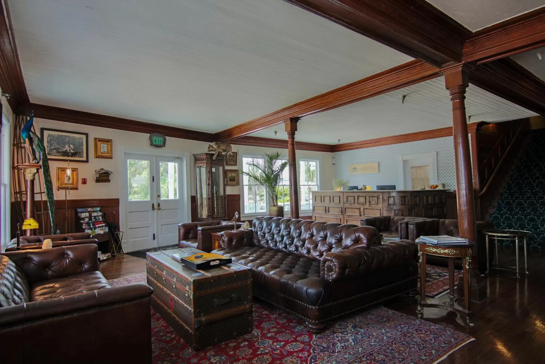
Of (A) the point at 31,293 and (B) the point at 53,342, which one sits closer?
(B) the point at 53,342

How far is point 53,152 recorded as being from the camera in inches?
224

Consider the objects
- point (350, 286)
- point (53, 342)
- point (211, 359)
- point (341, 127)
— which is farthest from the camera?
point (341, 127)

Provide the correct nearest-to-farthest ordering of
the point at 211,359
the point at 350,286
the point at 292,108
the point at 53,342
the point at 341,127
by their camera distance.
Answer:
the point at 53,342
the point at 211,359
the point at 350,286
the point at 292,108
the point at 341,127

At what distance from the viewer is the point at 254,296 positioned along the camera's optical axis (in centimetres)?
357

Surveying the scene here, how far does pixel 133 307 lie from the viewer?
1835mm

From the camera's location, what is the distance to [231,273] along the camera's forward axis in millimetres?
2627

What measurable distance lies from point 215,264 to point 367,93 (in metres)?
3.28

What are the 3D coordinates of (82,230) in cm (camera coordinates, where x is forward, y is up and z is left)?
(579, -92, 365)

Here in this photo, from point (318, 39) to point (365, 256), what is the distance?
2299 millimetres

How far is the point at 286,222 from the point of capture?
430 centimetres

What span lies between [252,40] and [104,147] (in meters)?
4.59

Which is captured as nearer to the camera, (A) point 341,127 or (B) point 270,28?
(B) point 270,28

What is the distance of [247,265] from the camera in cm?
351

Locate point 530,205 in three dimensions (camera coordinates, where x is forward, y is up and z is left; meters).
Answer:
(6.78, -0.51, -5.79)

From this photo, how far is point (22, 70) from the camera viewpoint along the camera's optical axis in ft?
12.9

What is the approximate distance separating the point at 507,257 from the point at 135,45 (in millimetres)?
6819

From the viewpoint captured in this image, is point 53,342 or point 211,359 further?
point 211,359

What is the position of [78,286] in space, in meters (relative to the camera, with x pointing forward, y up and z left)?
(2.77, -0.95, 1.77)

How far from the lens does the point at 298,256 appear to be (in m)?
3.83

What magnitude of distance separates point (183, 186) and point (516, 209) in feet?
26.0

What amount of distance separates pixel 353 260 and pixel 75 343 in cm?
219

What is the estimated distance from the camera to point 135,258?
233 inches
